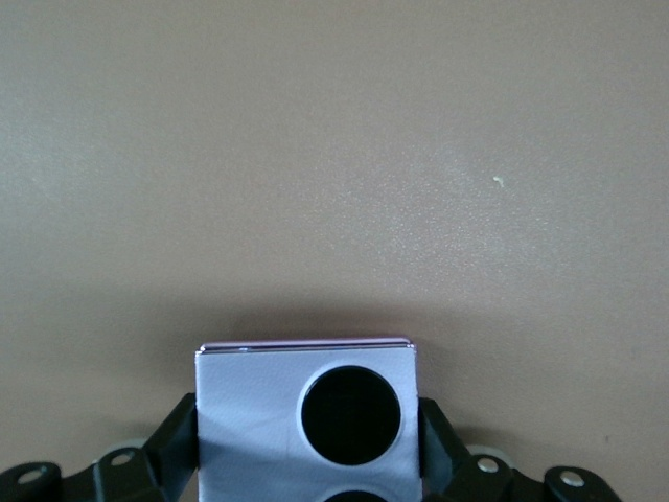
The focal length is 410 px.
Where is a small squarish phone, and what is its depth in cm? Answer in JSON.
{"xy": [307, 420], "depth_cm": 12.9}
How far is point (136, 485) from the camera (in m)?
0.10
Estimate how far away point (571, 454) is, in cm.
14.1
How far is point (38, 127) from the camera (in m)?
0.16
